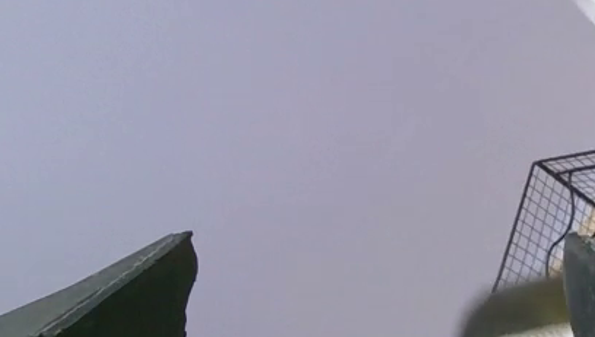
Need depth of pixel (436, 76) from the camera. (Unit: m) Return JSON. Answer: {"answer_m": 0.676}
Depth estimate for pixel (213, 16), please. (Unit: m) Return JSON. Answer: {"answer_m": 0.630}
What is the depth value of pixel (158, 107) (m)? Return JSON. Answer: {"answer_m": 0.646}
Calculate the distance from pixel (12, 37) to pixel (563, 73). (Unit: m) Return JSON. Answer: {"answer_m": 0.572}
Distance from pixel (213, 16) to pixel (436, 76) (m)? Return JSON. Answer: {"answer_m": 0.243}
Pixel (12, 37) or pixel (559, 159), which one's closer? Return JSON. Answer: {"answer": "pixel (12, 37)"}
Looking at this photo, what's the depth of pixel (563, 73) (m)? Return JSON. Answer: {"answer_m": 0.696}
